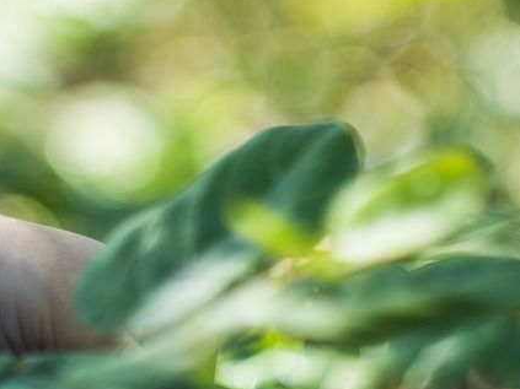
Operator: Let me check the distance from pixel 28,304 to the green leaf at 204,209.
Robot: 86 millimetres.
Operator: Quick sanity check: the green leaf at 204,209 more than 700 millimetres out from the camera? (yes/no)
Robot: No.
Operator: How far from the camera would you say pixel 219,199 is?
Robot: 318 millimetres.
Operator: Please tell me whether pixel 380,228 or pixel 28,304 is farther from the camera.
Robot: Pixel 28,304.
